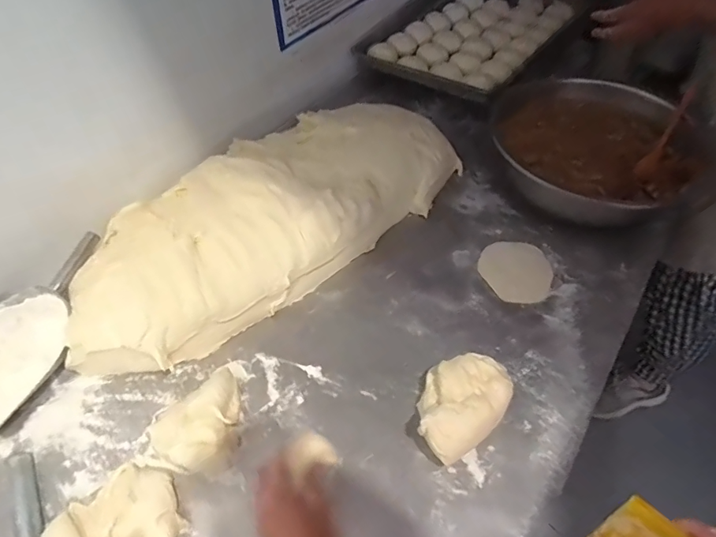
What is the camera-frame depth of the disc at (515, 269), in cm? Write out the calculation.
Edges: (477, 271), (553, 271)
Real size across the view: about 12.9 cm
Size in pixels = 553 - 477 = 76 px
Focal length: about 450 px
Depth = focal length * real size / size in pixels = 450 * 12.9 / 76 = 76.4 cm
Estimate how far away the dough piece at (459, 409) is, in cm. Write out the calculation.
Edges: (502, 364), (425, 442)
Real size across the view: about 14.2 cm
Size in pixels = sqrt((502 - 425)^2 + (442 - 364)^2) = 110 px
Depth = focal length * real size / size in pixels = 450 * 14.2 / 110 = 58.1 cm
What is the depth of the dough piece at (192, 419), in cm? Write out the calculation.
Edges: (216, 369), (216, 468)
Real size across the view: about 12.8 cm
Size in pixels = 468 - 369 = 99 px
Depth = focal length * real size / size in pixels = 450 * 12.8 / 99 = 58.2 cm
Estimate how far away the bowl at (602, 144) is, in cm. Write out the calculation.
Edges: (492, 141), (715, 141)
Real size across the view: about 43.5 cm
Size in pixels = 715 - 492 = 223 px
Depth = focal length * real size / size in pixels = 450 * 43.5 / 223 = 87.8 cm
